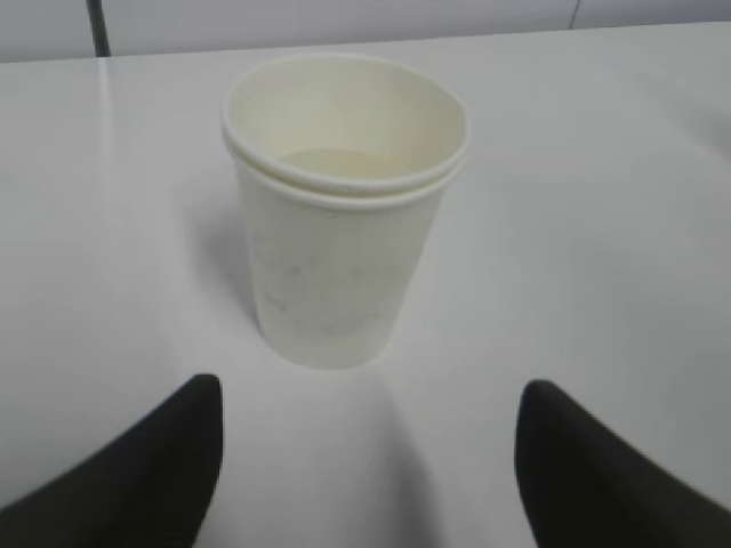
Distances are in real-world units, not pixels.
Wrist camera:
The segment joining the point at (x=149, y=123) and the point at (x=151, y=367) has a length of 161 mm.
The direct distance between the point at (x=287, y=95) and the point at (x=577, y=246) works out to 156 mm.
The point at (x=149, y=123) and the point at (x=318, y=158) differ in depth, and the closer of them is the point at (x=318, y=158).
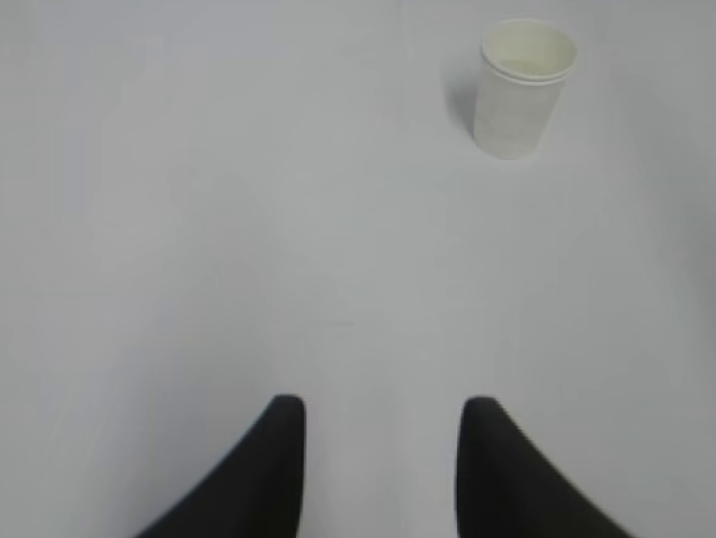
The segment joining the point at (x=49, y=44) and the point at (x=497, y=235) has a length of 426 mm.
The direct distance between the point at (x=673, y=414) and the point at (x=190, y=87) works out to 438 mm.
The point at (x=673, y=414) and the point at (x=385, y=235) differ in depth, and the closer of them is the point at (x=673, y=414).
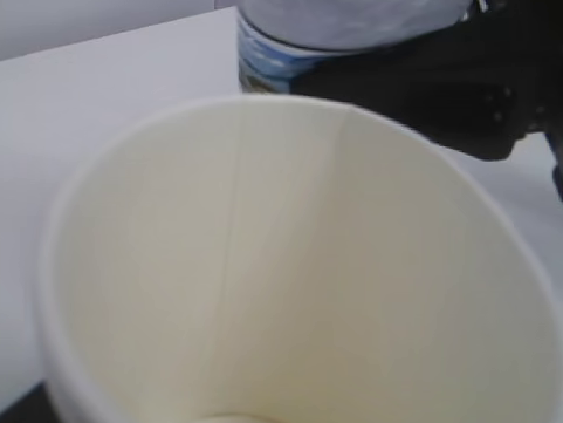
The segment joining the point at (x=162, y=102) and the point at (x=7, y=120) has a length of 102 mm.
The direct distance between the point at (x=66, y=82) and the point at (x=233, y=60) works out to 155 mm.
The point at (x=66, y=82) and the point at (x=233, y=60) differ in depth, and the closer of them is the point at (x=66, y=82).
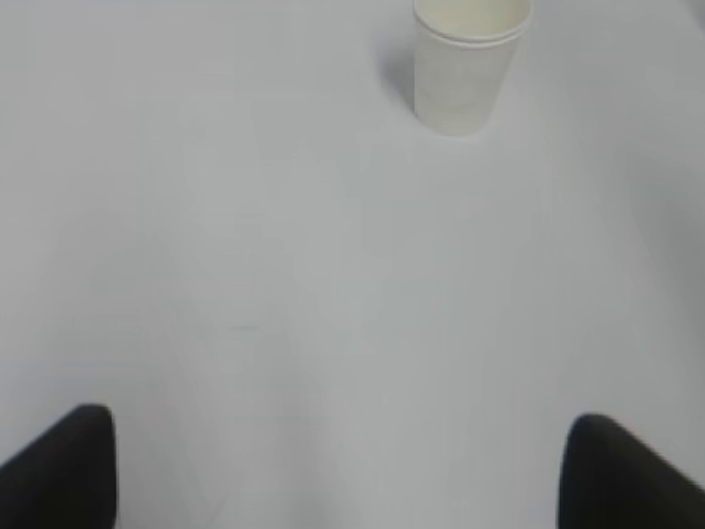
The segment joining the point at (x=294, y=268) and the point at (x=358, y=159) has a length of 98 mm.
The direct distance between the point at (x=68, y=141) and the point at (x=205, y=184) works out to 100 mm.
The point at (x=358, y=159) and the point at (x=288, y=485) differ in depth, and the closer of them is the point at (x=288, y=485).
